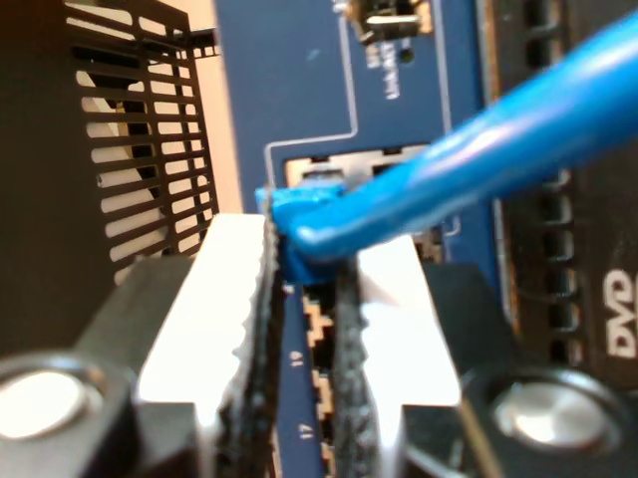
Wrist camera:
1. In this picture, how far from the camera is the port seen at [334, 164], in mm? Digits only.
116
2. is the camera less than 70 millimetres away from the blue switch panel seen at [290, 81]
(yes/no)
no
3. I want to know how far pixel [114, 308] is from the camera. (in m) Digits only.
0.083
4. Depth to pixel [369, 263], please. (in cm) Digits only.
9.5
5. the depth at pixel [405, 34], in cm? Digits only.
10.9
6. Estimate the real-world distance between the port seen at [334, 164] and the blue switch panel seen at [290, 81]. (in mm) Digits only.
18
